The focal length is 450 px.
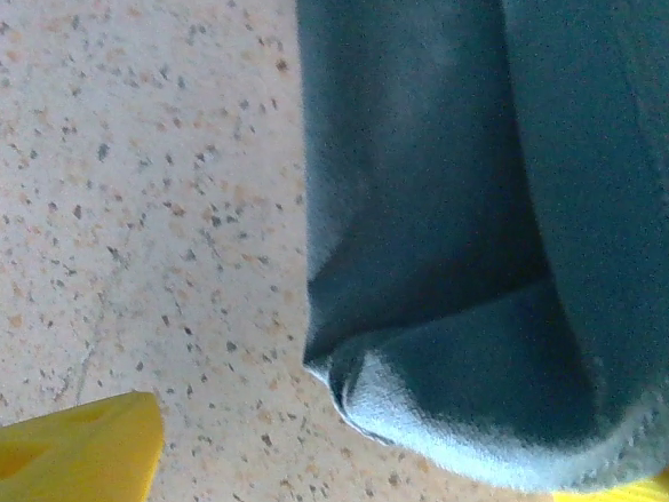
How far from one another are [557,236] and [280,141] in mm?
63

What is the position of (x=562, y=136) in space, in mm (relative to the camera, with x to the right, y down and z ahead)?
(35, -18, 68)

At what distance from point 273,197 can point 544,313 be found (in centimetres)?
6.4

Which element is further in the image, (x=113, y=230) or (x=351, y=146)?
(x=113, y=230)

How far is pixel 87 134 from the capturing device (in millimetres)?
118

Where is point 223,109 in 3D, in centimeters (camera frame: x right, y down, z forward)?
(-2.6, -3.4, 10.6)

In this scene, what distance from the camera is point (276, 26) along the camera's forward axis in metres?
0.100

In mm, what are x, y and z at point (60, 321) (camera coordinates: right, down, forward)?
(-80, 21, 130)

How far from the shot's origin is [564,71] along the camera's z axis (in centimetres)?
6.9

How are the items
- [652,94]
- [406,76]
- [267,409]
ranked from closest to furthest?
[652,94], [406,76], [267,409]

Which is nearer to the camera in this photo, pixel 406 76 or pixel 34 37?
pixel 406 76

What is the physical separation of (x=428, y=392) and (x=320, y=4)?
8.1cm

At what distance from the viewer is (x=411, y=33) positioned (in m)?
0.090

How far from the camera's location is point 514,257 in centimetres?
8.9

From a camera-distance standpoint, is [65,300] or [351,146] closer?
[351,146]

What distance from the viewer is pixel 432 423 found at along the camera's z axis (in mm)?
68

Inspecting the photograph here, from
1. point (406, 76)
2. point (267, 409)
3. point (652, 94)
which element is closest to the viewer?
point (652, 94)

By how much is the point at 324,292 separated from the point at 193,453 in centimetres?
6.2

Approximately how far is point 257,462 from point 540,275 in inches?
3.34

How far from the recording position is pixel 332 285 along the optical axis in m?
0.102

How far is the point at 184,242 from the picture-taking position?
11.4 cm

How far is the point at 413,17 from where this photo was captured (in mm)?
90

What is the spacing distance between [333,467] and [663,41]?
10.8cm
